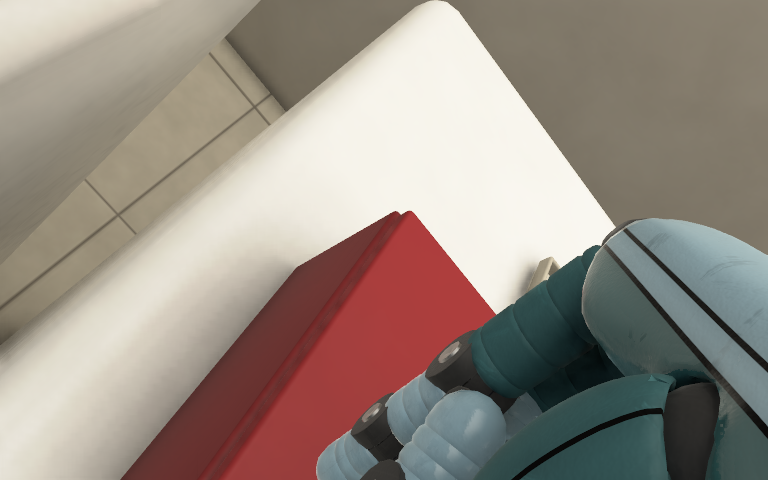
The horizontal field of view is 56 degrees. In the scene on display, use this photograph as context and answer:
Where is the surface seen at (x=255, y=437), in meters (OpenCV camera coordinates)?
(-0.033, 0.051, 0.188)

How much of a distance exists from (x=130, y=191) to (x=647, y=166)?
3.132 feet

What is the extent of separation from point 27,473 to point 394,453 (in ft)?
0.440

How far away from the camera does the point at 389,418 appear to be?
138 mm

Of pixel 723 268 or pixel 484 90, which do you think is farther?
pixel 484 90

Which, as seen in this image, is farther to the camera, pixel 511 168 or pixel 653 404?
pixel 511 168

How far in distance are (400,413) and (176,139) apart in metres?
1.339

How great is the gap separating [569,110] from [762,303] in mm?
1349

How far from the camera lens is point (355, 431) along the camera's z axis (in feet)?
0.465

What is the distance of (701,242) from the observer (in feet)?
0.328

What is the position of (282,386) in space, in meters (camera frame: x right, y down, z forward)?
(-0.028, 0.041, 0.202)

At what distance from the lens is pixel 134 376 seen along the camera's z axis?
0.248 meters

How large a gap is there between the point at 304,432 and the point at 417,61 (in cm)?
30.8

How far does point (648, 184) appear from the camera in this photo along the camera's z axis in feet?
4.558

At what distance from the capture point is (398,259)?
0.836ft

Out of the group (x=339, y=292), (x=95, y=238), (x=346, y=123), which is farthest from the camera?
(x=95, y=238)

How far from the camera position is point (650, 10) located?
1.214 meters

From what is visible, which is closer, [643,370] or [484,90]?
[643,370]

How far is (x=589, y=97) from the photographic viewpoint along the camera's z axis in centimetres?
134.0

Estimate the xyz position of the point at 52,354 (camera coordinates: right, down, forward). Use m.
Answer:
(-0.109, 0.038, 0.238)

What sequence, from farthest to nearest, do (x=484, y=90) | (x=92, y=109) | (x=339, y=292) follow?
1. (x=484, y=90)
2. (x=92, y=109)
3. (x=339, y=292)

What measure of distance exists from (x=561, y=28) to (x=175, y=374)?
3.878ft

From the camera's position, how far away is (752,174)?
1300 millimetres
